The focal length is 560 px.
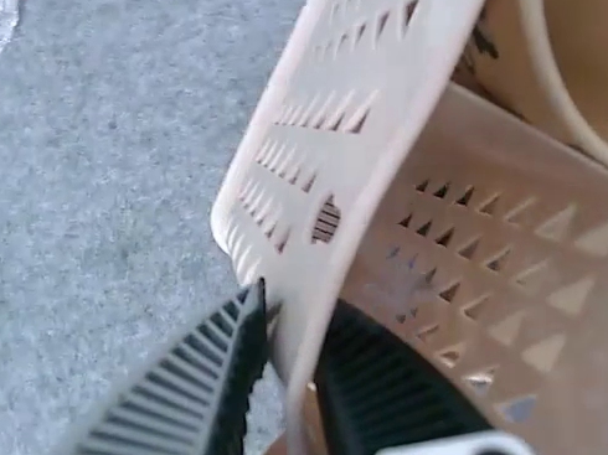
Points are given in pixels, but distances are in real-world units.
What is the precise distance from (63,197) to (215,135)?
0.082 metres

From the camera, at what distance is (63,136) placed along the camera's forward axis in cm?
28.0

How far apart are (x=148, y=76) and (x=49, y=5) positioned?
0.198 feet

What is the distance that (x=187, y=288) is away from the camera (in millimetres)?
278

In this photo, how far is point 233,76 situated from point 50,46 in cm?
9.2

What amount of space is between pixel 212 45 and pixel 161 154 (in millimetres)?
58

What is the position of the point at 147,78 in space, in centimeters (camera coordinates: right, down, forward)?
(-7.6, -7.2, 27.1)

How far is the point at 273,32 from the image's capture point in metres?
0.262

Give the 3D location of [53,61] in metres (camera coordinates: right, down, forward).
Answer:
(-0.122, -0.082, 0.276)

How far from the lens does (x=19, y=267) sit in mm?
290

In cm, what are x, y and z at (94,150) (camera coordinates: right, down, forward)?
(-10.3, -3.8, 27.9)

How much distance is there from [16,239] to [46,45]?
98 millimetres

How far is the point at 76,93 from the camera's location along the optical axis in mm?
276

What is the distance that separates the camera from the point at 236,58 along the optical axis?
0.266 m

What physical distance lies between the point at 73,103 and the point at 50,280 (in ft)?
0.292

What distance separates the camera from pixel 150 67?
10.65 inches

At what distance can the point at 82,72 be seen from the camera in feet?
0.901

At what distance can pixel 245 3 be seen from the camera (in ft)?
0.856
